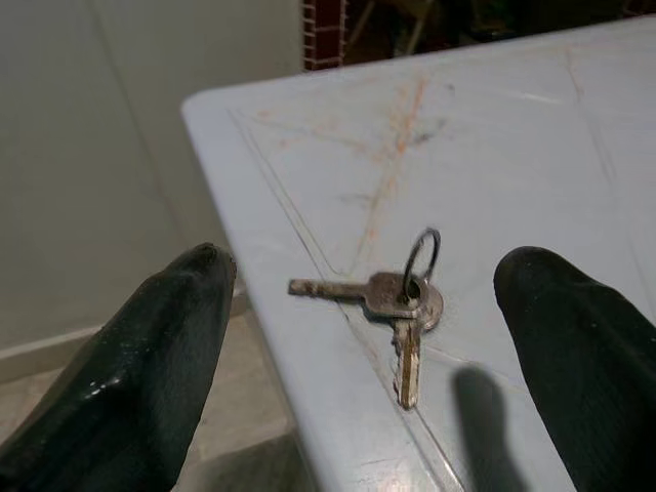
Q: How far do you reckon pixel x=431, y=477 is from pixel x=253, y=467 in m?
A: 0.794
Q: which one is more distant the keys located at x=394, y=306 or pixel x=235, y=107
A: pixel x=235, y=107
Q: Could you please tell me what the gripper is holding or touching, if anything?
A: The gripper isn't holding anything; its two dark fingers are open.
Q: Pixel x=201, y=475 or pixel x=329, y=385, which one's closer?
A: pixel x=329, y=385
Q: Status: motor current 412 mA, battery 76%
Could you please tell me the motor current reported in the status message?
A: 412 mA
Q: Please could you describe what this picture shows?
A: Two metal keys on a ring lie near the edge of a stained white surface, between the two open black fingers of a gripper.
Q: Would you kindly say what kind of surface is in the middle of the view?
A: A scuffed white tabletop
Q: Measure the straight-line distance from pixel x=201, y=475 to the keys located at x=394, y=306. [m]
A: 0.811
